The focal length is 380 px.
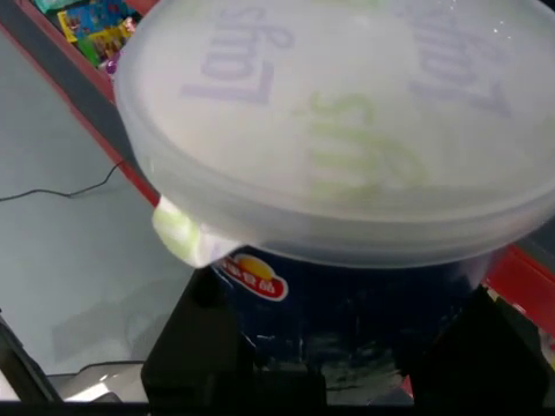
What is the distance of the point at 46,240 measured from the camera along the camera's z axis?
1.350m

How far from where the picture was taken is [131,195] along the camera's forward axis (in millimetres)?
1404

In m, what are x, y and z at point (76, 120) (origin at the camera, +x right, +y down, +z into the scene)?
(-0.805, -0.351, 1.566)

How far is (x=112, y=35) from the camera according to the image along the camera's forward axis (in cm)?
106.8

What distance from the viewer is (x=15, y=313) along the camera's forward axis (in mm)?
1237

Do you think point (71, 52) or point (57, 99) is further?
point (57, 99)

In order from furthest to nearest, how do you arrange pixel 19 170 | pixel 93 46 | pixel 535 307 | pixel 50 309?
pixel 19 170 → pixel 50 309 → pixel 93 46 → pixel 535 307

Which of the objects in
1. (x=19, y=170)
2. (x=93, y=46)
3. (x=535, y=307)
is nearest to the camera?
(x=535, y=307)

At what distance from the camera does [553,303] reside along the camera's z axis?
26.8cm

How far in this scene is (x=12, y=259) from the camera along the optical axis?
4.353ft

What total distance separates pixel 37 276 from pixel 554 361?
1.420 m

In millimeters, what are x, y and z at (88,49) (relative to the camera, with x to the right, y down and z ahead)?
(-505, -426, 1041)

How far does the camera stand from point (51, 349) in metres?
1.176

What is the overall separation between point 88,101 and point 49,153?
0.827 ft

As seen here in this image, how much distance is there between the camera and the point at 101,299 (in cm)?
123.5

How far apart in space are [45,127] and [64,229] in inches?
18.92

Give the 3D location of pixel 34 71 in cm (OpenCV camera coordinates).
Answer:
(-106.7, -60.2, 171.4)

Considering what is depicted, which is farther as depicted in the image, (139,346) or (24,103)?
(24,103)

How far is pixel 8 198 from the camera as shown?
1435mm

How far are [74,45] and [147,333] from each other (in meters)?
0.849

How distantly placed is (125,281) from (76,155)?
570mm

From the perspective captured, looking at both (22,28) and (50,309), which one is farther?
(22,28)

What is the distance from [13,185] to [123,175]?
409 millimetres
